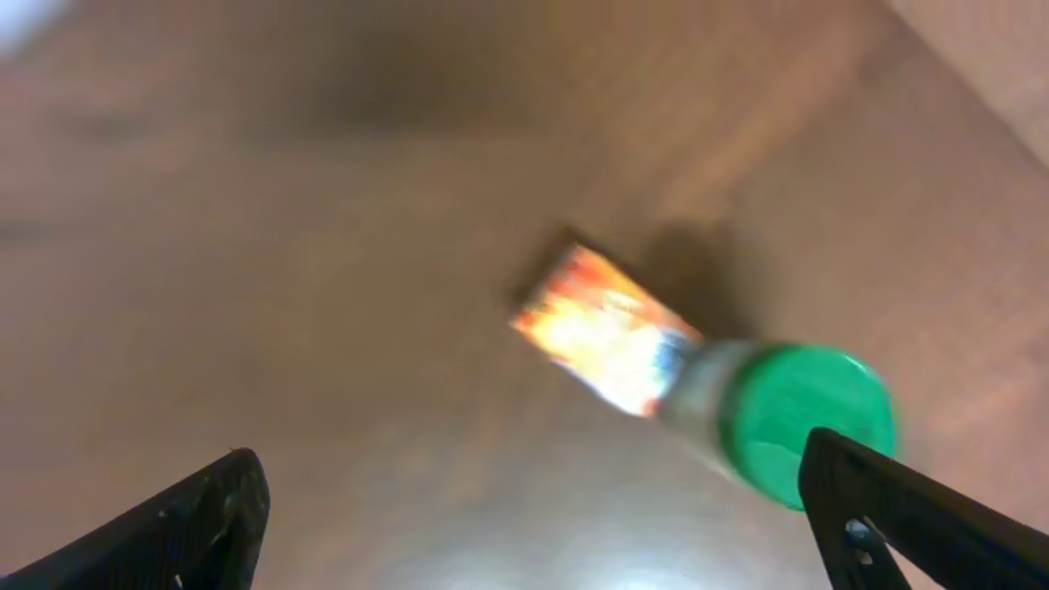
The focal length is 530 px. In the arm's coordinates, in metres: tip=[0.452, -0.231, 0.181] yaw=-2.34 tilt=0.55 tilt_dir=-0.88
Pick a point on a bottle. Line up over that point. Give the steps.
Bottle: pixel (787, 417)
Going straight down, the gripper lands at: (497, 400)
Error right in the picture ≈ 0.112 m
Error up in the picture ≈ 0.000 m
Picture right, in the arm's axes = (cos(yaw), sin(yaw)) = (cos(-2.34), sin(-2.34)) = (-0.696, -0.718)
Picture up, in the arm's axes = (-sin(yaw), cos(yaw)) = (0.718, -0.696)
Move = error right × picture right + error up × picture up = 0.112 × (-0.696, -0.718) + 0.000 × (0.718, -0.696) = (-0.078, -0.080) m
Target = tip + move = (0.452, -0.231) + (-0.078, -0.080) = (0.374, -0.311) m
Distance to move = √((-0.078)² + (-0.080)²) = 0.112 m
Lined up to begin with (within 0.02 m)? 0.112 ≥ 0.02, so no
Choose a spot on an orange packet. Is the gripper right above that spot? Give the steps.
Orange packet: pixel (599, 328)
Going straight down, the gripper lands at: (497, 400)
Error right in the picture ≈ 0.049 m
Error up in the picture ≈ 0.037 m
Picture right, in the arm's axes = (cos(yaw), sin(yaw)) = (cos(-2.34), sin(-2.34)) = (-0.696, -0.718)
Picture up, in the arm's axes = (-sin(yaw), cos(yaw)) = (0.718, -0.696)
Move = error right × picture right + error up × picture up = 0.049 × (-0.696, -0.718) + 0.037 × (0.718, -0.696) = (-0.008, -0.061) m
Target = tip + move = (0.452, -0.231) + (-0.008, -0.061) = (0.444, -0.292) m
Distance to move = √((-0.008)² + (-0.061)²) = 0.062 m
Lined up (within 0.02 m)? 0.062 ≥ 0.02, so no
